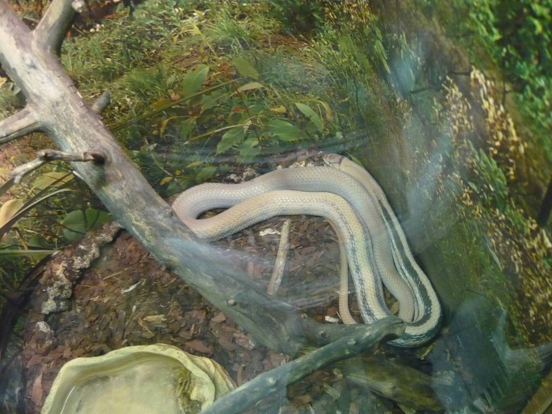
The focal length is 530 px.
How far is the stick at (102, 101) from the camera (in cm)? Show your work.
Endpoints: (110, 92), (93, 111)
True span ≈ 4.2 cm
Span in pixels = √((110 − 93)² + (111 − 92)²) = 25 px
Depth = focal length × true span / span in pixels = 530 × 4.2 / 25 = 89.0 cm
